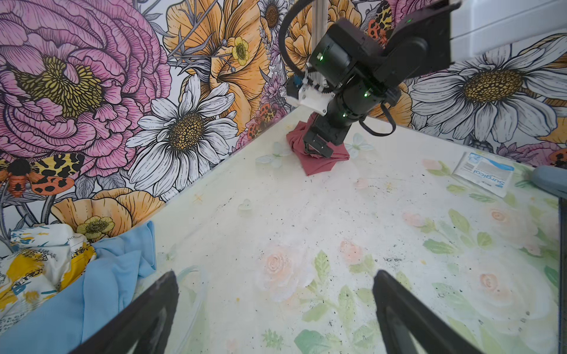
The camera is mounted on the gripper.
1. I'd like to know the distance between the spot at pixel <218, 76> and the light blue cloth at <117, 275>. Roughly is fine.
The distance is about 0.47 m.
